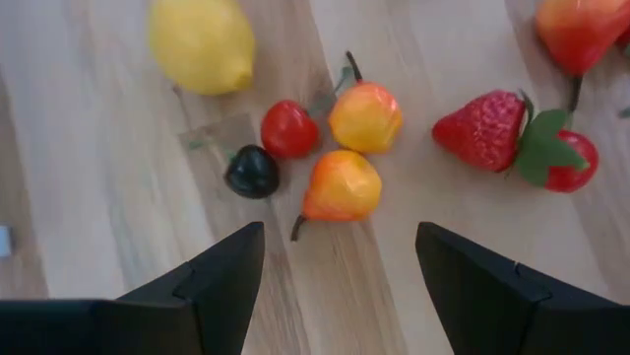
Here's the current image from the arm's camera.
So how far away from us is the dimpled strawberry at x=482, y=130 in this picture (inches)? 4.9in.
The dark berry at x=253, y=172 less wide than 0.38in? no
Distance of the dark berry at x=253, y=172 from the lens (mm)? 139mm.
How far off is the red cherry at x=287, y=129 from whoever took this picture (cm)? The depth is 13.8cm.
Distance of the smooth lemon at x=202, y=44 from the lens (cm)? It's about 12.6cm away.
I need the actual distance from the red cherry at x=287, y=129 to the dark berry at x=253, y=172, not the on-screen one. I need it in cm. Roughly 2.4cm in a straight line.
